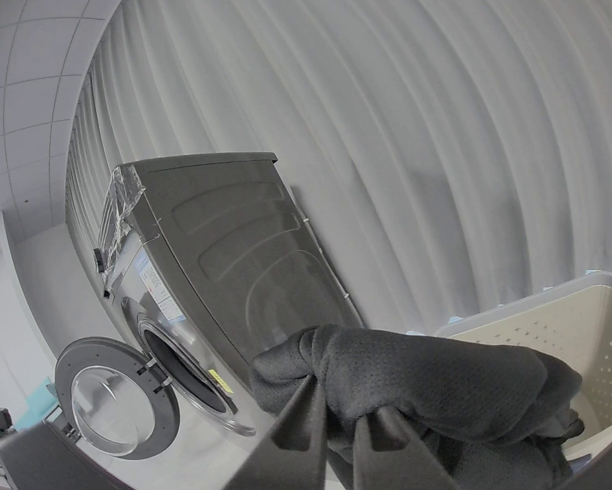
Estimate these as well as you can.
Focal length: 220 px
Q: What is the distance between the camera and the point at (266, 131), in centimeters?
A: 68.4 centimeters
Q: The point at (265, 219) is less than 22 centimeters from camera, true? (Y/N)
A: N
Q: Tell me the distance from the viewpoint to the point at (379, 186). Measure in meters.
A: 0.612 meters
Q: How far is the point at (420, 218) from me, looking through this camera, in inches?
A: 25.1 inches
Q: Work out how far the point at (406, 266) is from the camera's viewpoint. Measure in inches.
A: 25.5 inches
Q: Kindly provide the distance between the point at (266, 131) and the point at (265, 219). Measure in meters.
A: 0.403 meters
